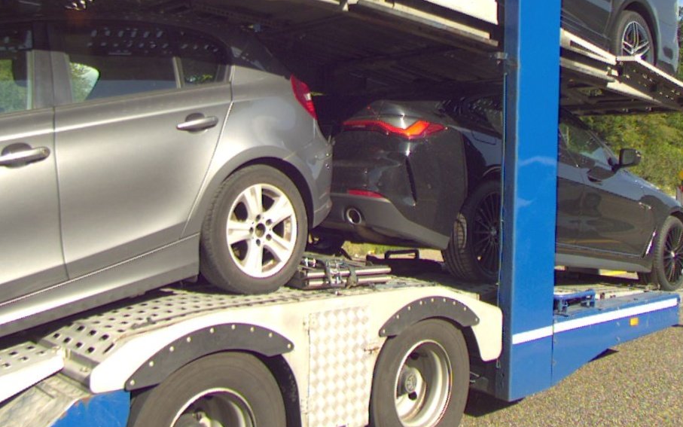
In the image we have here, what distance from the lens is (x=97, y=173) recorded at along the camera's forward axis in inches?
117

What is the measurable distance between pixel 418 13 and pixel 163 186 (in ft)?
5.50

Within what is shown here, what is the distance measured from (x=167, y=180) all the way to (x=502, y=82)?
2.45 meters

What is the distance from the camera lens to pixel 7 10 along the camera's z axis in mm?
4514

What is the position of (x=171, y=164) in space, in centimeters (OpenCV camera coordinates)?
(-74, -21, 320)

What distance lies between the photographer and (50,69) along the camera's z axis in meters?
2.76

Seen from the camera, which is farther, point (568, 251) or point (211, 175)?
point (568, 251)

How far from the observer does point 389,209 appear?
4546 mm

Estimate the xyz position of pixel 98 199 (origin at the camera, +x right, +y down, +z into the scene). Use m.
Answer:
(-0.99, -0.05, 2.98)

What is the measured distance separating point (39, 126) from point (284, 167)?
1.51 m

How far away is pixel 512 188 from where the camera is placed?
4534 mm

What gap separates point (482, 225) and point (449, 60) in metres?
1.76

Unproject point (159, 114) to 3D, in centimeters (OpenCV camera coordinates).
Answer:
(-79, -41, 316)

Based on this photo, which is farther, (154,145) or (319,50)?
(319,50)

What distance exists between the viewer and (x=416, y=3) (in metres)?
4.00

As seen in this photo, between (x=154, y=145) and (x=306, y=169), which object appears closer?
(x=154, y=145)

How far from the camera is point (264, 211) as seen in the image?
12.2ft

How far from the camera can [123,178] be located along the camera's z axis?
305cm

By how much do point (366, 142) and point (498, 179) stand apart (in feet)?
3.07

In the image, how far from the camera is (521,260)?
4.53 m

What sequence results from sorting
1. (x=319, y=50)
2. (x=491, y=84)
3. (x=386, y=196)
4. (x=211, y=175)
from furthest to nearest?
(x=319, y=50)
(x=491, y=84)
(x=386, y=196)
(x=211, y=175)

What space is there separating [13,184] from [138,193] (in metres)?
0.54

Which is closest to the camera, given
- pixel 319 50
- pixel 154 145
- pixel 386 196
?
pixel 154 145
